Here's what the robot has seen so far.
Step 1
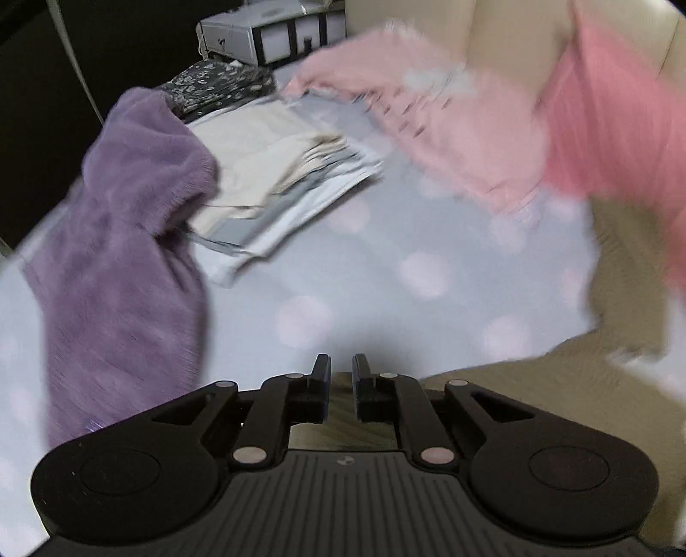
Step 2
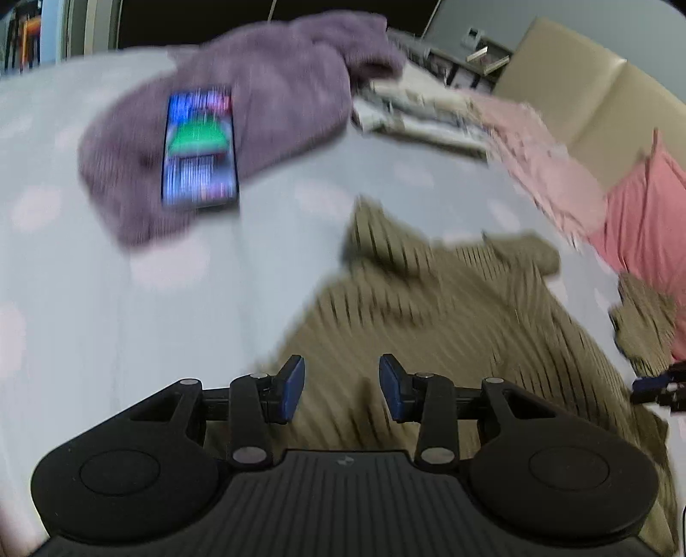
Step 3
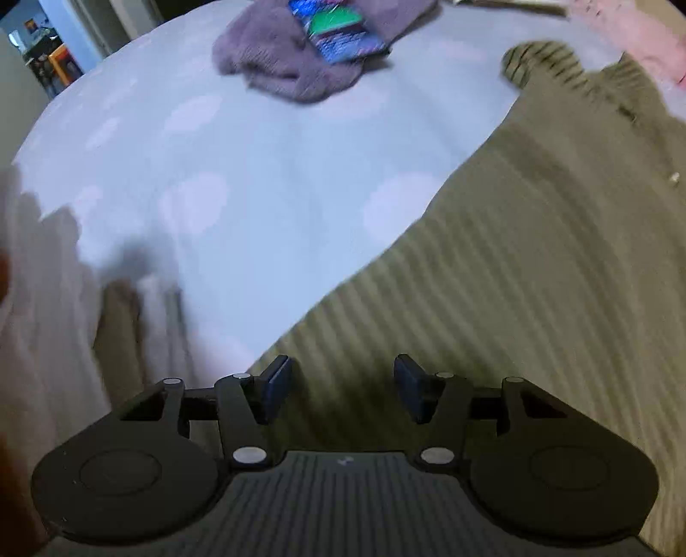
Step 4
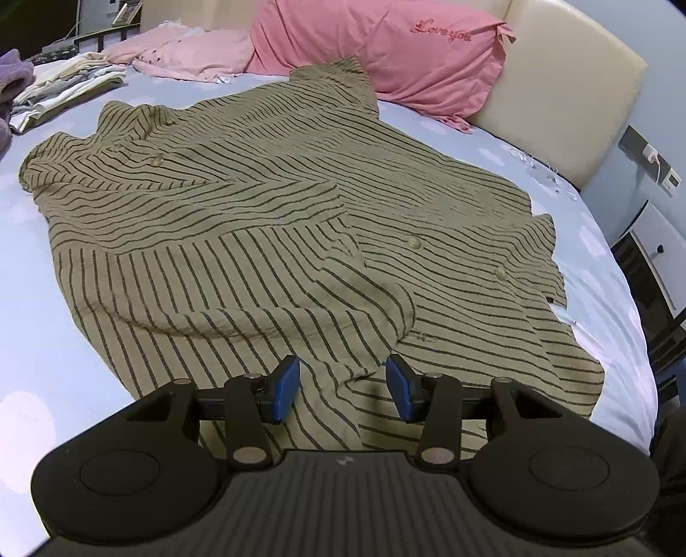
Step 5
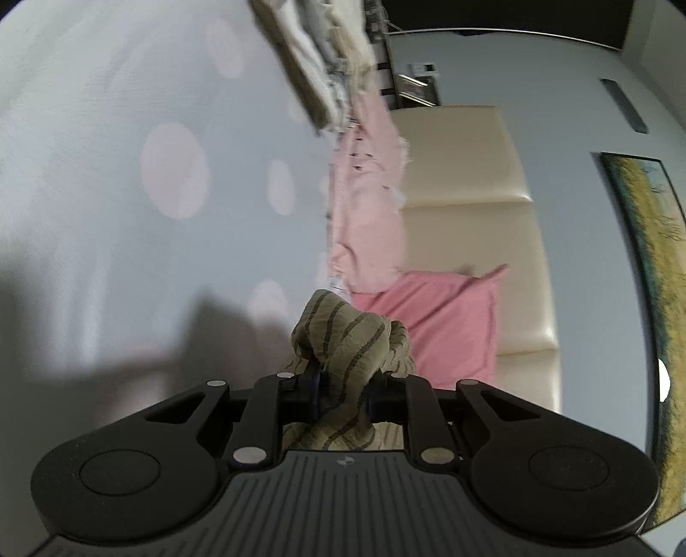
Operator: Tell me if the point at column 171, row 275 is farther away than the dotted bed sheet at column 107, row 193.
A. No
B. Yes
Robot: B
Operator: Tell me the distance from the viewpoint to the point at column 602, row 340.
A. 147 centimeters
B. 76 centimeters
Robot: B
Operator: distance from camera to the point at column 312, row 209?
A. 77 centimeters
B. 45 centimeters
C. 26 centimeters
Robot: B
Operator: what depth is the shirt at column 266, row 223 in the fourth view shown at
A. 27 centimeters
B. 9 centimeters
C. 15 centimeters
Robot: A
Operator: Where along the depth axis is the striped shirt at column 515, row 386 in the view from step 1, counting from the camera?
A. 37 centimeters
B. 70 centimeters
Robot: A
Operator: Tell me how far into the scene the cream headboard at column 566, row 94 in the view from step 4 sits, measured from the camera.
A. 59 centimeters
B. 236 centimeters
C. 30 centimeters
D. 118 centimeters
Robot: A
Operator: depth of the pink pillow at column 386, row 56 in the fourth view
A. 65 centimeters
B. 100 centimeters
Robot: A
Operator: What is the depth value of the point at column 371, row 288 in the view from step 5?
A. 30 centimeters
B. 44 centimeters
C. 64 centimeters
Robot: C
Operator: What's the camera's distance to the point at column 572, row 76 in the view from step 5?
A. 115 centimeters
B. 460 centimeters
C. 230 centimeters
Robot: A
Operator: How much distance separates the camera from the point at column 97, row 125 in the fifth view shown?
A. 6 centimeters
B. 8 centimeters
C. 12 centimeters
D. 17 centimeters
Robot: C
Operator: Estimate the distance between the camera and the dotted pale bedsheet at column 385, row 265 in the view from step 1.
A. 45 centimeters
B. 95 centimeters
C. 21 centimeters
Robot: A
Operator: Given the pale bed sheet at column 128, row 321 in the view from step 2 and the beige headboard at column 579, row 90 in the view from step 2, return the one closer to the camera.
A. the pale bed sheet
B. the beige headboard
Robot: A
